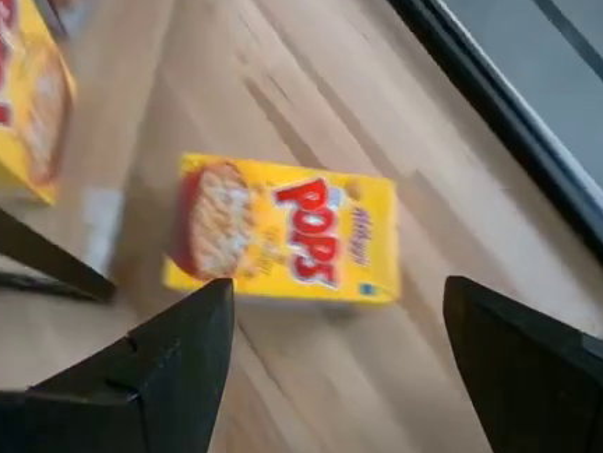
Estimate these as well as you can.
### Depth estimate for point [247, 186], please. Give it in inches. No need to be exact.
About 9 inches

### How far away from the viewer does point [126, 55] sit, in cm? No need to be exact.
About 25 centimeters

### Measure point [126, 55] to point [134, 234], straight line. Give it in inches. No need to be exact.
About 4 inches

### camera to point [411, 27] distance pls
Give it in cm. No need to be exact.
About 34 centimeters

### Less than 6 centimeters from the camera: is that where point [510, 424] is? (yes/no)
No

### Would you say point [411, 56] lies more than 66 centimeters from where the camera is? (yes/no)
No

